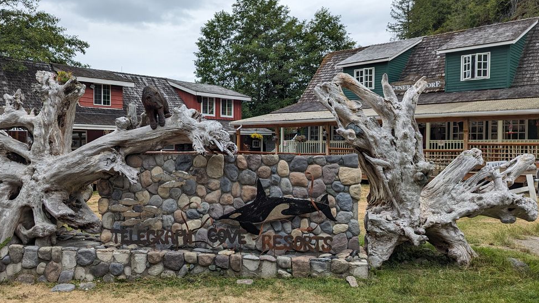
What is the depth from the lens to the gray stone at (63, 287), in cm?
567.6
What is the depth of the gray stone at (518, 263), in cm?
603.5
